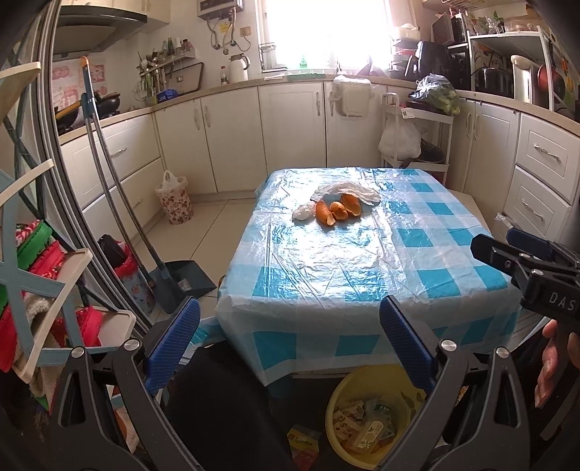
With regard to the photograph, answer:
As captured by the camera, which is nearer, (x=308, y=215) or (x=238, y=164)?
(x=308, y=215)

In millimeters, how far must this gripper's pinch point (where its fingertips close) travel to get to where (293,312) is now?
133

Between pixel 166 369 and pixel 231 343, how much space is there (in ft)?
0.703

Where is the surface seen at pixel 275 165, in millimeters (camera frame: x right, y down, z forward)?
(-81, -440, 1356)

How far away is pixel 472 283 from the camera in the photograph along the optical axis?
23.7 centimetres

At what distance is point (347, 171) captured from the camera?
24.55 inches

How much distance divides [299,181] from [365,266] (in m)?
0.344

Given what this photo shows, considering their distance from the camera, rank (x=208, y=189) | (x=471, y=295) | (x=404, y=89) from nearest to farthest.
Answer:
(x=471, y=295)
(x=404, y=89)
(x=208, y=189)

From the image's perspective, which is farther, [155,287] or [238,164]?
[238,164]

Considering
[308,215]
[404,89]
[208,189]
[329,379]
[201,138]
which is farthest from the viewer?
[208,189]

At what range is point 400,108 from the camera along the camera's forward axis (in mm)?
812

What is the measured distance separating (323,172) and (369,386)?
1.890ft

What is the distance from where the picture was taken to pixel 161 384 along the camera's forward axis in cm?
6.0

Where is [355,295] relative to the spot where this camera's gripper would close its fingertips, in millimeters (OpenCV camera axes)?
(83, 39, 127)

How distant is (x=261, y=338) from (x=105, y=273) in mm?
465

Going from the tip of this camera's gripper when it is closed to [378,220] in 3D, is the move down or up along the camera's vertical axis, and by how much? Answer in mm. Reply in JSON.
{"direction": "up", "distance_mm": 63}

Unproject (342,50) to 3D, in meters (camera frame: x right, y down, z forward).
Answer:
(0.428, -1.447, 1.265)

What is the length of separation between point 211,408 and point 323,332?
16.4 centimetres

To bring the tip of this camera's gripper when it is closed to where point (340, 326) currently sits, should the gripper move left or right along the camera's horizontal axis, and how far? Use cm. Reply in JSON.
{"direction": "right", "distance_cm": 6.4}

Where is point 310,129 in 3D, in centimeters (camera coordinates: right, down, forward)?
(13.0, -62.0, 120.1)

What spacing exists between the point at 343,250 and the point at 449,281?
0.172 metres

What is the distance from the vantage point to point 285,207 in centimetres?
46.5

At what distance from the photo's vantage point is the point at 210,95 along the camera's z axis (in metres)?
1.104

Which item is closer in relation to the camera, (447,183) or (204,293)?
(204,293)

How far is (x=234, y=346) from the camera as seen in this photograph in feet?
0.848

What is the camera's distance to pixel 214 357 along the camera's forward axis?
253 millimetres

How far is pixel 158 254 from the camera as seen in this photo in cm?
109.9
